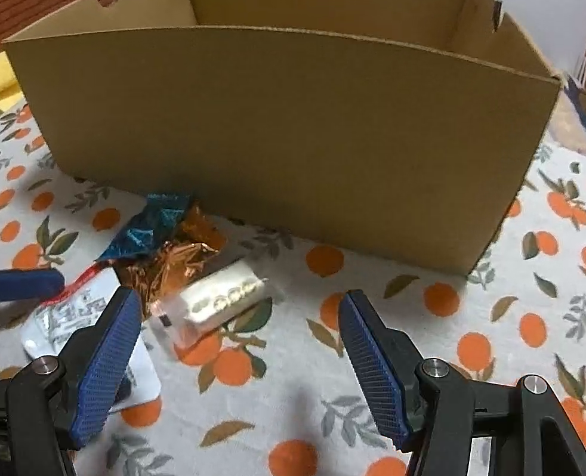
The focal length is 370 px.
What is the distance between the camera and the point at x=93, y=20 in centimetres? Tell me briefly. About 22.1 centimetres.
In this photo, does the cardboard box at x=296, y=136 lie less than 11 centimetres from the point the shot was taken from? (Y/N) N
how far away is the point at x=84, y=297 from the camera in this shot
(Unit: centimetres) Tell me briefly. Estimated at 16.5 centimetres.
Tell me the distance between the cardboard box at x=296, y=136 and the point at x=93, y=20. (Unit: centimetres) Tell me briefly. Around 21.2 centimetres, point to point.
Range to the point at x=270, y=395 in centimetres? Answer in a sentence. It's about 15.5 centimetres away.
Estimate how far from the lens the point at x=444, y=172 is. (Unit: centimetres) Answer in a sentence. It's about 14.4 centimetres away.
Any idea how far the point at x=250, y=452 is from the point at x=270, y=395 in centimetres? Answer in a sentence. My estimate is 2.8 centimetres.
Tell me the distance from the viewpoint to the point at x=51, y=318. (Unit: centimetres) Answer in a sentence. Its depth is about 15.8 centimetres.
